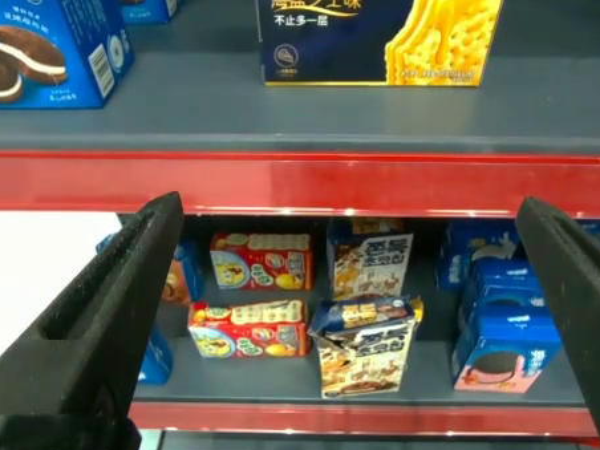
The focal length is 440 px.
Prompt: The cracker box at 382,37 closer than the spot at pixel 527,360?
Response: yes

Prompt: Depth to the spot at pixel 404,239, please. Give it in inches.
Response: It's roughly 21.5 inches from the lens.

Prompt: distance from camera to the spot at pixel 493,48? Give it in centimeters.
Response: Its depth is about 36.2 centimeters.

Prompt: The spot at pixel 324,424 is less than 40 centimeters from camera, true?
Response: no

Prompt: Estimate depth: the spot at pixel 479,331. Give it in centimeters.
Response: It's roughly 49.1 centimeters from the lens.

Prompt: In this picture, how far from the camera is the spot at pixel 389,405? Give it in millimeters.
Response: Estimated at 562 millimeters.

